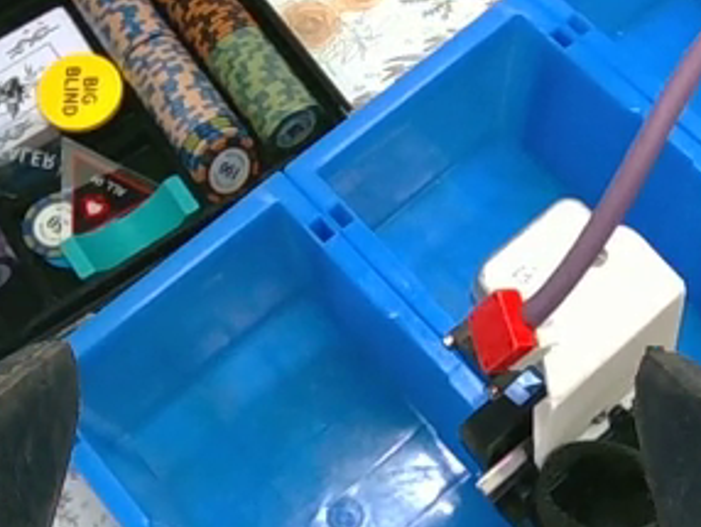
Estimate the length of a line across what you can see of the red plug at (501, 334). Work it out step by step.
Actual size ~ 1.9 cm
Edge pixels: (488, 298), (512, 365)
Apparent size = sqrt((512 - 488)**2 + (365 - 298)**2) = 71 px
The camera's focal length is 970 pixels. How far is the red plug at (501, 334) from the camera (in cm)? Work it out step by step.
Depth = focal length * actual size / apparent size = 970 * 1.9 / 71 = 26.0 cm
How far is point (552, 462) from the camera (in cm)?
29.9
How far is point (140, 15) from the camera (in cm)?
56.3
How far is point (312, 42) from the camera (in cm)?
60.5
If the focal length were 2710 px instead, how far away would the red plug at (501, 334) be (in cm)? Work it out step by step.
Depth = focal length * actual size / apparent size = 2710 * 1.9 / 71 = 72.5 cm
